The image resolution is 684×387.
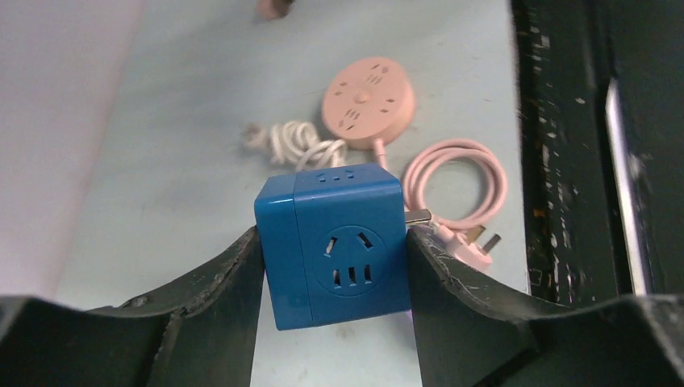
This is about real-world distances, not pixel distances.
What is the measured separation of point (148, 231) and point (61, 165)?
0.799ft

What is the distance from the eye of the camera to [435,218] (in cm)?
31.2

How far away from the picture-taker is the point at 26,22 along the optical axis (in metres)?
0.569

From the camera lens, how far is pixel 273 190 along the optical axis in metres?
0.143

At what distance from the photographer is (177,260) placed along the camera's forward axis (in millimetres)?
469

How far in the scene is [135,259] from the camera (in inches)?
20.04

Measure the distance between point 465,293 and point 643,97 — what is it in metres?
0.316

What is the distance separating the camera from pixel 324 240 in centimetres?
13.5

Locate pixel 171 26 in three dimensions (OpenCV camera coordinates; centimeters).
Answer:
(-33.7, -32.8, 66.9)

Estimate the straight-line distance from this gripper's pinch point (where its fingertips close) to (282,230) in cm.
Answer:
2.7

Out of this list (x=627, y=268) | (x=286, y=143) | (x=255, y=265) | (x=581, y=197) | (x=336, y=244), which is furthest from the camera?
(x=286, y=143)

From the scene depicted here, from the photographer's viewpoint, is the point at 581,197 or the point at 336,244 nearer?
the point at 336,244

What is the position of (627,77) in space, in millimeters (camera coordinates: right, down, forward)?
(240, -99, 292)

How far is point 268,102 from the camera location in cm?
48.1

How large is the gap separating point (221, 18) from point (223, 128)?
0.231 m

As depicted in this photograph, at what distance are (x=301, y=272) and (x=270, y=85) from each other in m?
0.408

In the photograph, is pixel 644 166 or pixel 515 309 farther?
pixel 644 166

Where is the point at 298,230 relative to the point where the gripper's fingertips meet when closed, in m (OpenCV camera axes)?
(-0.015, -0.004, -0.016)

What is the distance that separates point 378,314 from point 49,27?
0.773 metres

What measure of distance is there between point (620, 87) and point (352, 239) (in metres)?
0.299

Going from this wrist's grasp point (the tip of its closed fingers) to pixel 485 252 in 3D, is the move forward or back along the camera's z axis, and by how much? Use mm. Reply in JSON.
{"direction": "forward", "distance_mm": 136}

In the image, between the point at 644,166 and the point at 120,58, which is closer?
the point at 644,166

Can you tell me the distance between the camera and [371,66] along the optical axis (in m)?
0.385

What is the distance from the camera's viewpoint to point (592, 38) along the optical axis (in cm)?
31.5

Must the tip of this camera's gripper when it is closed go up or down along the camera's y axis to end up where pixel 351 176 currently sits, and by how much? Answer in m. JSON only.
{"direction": "up", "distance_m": 0.025}

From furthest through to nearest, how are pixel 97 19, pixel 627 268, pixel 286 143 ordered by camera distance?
pixel 97 19, pixel 286 143, pixel 627 268

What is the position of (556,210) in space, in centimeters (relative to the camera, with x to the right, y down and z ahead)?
(17.8, 1.3, 29.0)
